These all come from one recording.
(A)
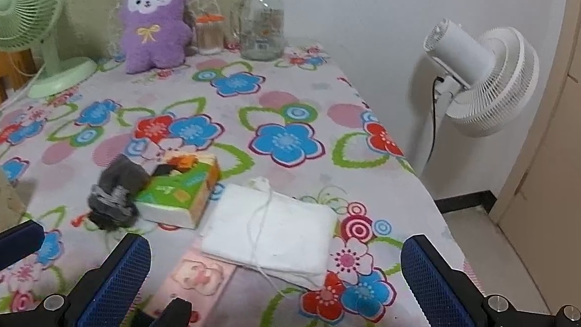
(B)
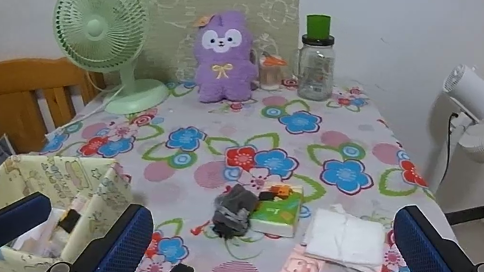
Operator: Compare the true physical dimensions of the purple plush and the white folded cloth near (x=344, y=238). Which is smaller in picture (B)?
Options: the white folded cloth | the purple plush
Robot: the white folded cloth
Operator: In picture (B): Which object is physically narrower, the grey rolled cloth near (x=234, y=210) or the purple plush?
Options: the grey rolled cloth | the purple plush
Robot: the grey rolled cloth
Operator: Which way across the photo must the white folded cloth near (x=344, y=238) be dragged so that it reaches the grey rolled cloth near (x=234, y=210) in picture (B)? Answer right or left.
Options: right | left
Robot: left
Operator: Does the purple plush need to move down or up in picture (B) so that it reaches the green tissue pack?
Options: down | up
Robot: down
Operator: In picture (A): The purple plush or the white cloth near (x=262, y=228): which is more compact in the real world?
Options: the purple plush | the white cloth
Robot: the white cloth
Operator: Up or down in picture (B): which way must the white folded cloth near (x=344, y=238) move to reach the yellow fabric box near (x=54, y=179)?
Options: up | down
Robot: up
